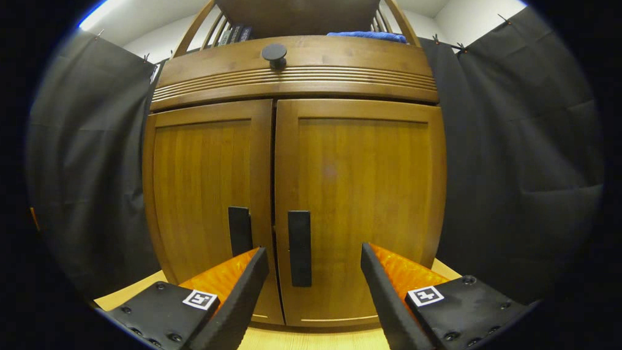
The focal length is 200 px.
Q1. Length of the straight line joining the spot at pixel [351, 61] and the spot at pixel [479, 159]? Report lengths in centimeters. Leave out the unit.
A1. 80.6

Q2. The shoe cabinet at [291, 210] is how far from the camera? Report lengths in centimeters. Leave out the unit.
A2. 29.8

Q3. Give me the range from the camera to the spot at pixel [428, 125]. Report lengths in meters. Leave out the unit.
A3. 0.280

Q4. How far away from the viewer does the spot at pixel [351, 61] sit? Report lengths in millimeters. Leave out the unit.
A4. 286

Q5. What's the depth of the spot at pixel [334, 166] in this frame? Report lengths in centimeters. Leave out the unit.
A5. 29.5

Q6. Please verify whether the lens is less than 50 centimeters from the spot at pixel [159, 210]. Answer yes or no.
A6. Yes

